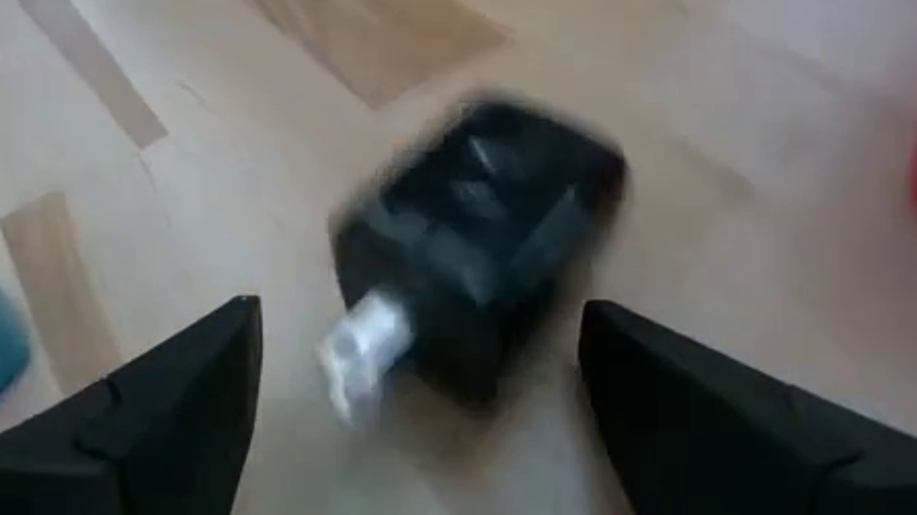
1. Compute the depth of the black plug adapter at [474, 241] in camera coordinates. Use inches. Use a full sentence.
The z-distance from the camera to the black plug adapter at [474, 241] is 3.5 in.
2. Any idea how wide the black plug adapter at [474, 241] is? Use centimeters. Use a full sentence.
Measured across, the black plug adapter at [474, 241] comes to 3.2 cm.
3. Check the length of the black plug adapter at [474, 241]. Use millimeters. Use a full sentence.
The estimate for the length of the black plug adapter at [474, 241] is 56 mm.
